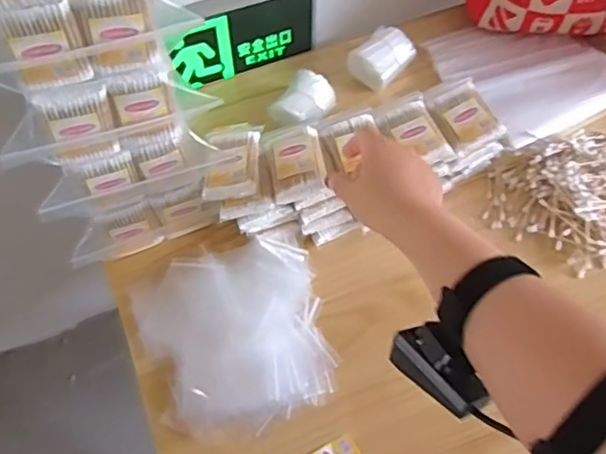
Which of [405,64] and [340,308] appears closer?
[340,308]

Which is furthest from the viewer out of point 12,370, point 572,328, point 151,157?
point 12,370

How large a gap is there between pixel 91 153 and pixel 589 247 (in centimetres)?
50.5

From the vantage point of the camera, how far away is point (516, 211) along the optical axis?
0.66m

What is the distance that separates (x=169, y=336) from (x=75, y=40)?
29.1cm

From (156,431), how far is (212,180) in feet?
0.81

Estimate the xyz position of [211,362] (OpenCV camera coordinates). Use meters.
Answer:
(-0.089, 0.131, 0.577)

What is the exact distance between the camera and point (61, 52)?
0.46 metres

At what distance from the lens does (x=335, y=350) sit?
22.85 inches

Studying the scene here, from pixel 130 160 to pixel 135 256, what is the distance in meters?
0.13

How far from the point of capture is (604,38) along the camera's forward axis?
796mm

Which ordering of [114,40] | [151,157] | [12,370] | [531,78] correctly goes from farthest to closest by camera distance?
1. [12,370]
2. [531,78]
3. [151,157]
4. [114,40]

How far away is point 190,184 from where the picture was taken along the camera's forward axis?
616mm

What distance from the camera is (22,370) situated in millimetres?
1075

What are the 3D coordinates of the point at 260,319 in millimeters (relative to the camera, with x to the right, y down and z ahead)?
(-42, 90, 582)

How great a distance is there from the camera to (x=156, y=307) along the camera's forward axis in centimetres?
61.4

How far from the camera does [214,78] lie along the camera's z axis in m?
0.78

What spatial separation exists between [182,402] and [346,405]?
156 millimetres

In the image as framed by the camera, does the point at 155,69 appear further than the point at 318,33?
No

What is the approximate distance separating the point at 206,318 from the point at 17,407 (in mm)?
640

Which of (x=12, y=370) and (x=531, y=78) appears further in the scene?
(x=12, y=370)

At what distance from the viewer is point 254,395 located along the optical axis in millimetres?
562

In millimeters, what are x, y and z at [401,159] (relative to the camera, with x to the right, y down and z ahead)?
(79, -54, 481)
